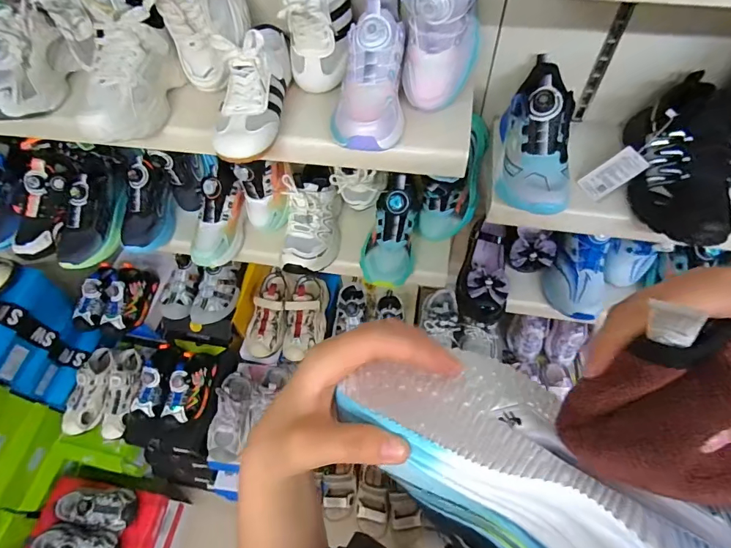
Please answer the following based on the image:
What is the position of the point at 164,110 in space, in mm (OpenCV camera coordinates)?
(-286, -232, 594)

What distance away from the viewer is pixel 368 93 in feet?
1.663

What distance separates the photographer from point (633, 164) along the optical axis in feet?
1.878

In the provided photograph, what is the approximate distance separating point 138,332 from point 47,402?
247 mm

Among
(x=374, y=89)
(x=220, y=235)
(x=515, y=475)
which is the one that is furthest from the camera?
(x=220, y=235)

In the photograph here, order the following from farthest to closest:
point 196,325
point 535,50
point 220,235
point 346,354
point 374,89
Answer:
point 196,325, point 220,235, point 535,50, point 374,89, point 346,354

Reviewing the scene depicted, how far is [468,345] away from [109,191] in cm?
84.6

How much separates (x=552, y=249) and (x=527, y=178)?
25.9 centimetres

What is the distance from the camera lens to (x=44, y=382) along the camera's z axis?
987mm

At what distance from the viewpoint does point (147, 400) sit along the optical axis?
3.114 ft

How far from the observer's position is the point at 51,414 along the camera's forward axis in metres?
1.017

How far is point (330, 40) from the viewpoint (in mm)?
544

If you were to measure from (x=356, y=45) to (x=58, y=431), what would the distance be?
1.134 metres

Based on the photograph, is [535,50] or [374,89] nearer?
[374,89]

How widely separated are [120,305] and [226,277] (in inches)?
9.88

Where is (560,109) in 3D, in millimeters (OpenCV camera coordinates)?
(255, -215, 545)

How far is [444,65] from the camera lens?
20.64 inches

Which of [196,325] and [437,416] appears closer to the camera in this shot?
[437,416]

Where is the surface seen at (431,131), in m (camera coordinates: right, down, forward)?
(0.089, -0.192, 0.563)

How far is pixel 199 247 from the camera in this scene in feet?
2.544

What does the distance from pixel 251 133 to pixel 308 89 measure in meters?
0.138

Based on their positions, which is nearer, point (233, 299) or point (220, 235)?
point (220, 235)

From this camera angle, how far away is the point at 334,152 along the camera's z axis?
581 mm
